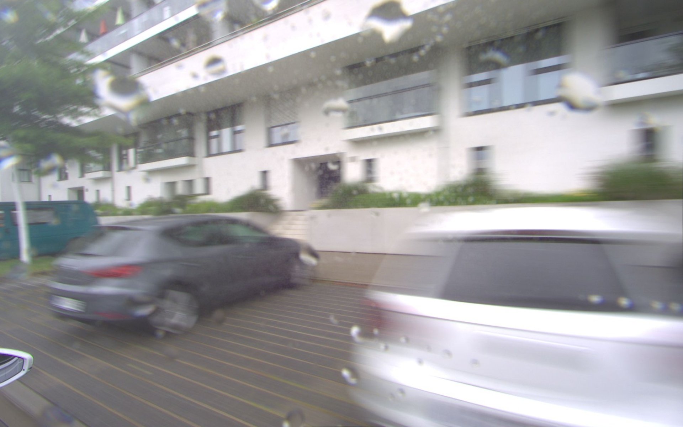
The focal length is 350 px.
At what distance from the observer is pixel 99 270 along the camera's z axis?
12.9ft

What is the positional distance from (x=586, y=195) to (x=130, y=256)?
29.2 ft

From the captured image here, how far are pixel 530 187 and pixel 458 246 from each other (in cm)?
985

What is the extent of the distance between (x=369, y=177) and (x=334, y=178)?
10.9 feet

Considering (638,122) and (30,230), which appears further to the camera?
(30,230)

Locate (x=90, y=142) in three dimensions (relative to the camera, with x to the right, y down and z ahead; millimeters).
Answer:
(-6635, -1976, 9211)

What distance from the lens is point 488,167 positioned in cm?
1119

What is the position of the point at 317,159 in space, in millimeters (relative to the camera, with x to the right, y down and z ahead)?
(-1140, -2680, 16083)

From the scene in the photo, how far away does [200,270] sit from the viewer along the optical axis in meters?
4.59

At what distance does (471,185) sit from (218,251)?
7.09 m

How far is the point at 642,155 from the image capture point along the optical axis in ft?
24.7

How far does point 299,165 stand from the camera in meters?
15.8

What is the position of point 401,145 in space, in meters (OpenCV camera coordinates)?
(2.14, -2.57, 12.57)

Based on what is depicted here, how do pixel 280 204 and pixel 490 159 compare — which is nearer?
pixel 490 159

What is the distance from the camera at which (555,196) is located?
29.4 feet

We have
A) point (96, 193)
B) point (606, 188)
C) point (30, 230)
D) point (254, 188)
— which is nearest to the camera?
point (606, 188)

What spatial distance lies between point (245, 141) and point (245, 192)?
7.68 ft

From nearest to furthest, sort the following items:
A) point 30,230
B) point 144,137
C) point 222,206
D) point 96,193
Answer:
1. point 30,230
2. point 222,206
3. point 144,137
4. point 96,193

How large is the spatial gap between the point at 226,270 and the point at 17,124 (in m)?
8.20

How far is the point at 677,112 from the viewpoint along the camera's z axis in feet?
28.6

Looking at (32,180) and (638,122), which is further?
(32,180)

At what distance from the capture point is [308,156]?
14994 mm

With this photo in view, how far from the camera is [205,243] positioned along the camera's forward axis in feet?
16.2
